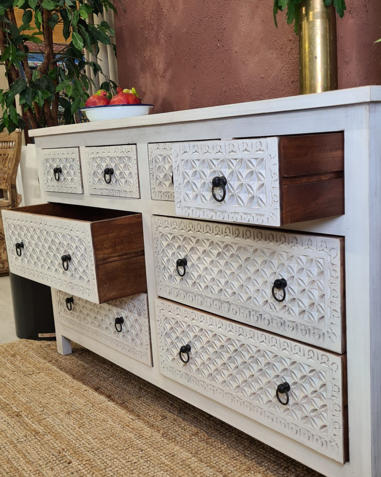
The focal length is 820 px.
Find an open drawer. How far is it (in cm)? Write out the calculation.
Position in the image: (260, 179)
Endpoints: (175, 182), (343, 176)
Apparent size = sqrt((343 - 175)**2 + (182 - 176)**2) = 168 px
Real size ~ 40.6 cm
Depth = focal length * real size / apparent size = 820 * 40.6 / 168 = 198.2 cm
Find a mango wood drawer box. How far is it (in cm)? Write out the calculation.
Position in the image: (258, 376)
Endpoints: (156, 318), (346, 424)
Apparent size = sqrt((346 - 156)**2 + (424 - 318)**2) = 218 px
Real size ~ 58.7 cm
Depth = focal length * real size / apparent size = 820 * 58.7 / 218 = 220.8 cm
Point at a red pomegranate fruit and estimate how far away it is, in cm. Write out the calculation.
Position in the image: (125, 97)
Endpoints: (112, 97), (138, 98)
Apparent size = sqrt((138 - 112)**2 + (98 - 97)**2) = 26 px
Real size ~ 8.9 cm
Depth = focal length * real size / apparent size = 820 * 8.9 / 26 = 280.7 cm
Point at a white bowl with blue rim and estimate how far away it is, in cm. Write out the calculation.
Position in the image: (115, 111)
Endpoints: (84, 113), (152, 107)
Apparent size = sqrt((152 - 84)**2 + (113 - 107)**2) = 68 px
Real size ~ 22.9 cm
Depth = focal length * real size / apparent size = 820 * 22.9 / 68 = 276.1 cm
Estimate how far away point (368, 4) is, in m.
2.33
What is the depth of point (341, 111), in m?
1.96
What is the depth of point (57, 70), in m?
3.37
